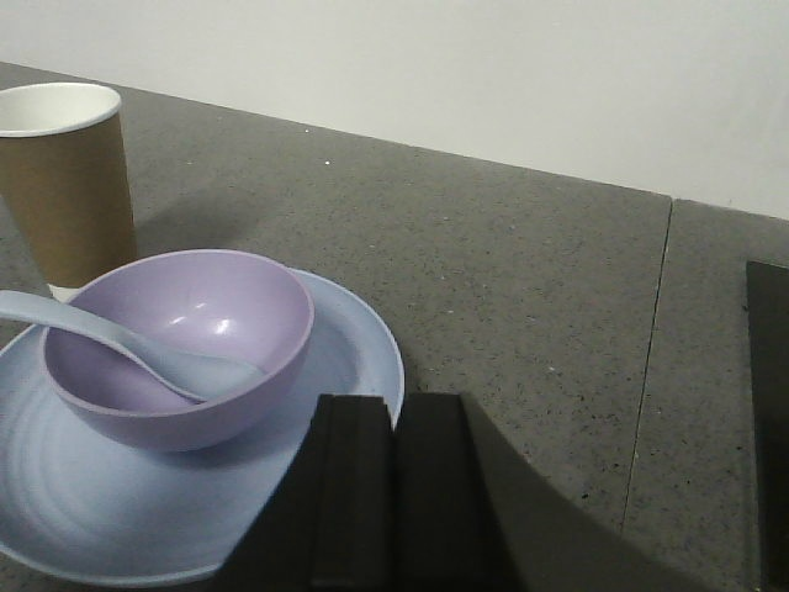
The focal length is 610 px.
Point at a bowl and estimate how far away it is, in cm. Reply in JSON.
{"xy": [206, 301], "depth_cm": 37.8}
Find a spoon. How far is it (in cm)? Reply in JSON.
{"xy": [201, 376], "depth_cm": 34.3}
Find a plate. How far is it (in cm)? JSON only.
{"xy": [102, 512], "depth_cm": 28.2}
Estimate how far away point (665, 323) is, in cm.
42.9
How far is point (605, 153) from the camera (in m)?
0.601
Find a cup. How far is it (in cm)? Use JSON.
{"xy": [64, 184], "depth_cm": 36.9}
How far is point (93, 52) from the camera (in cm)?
80.7
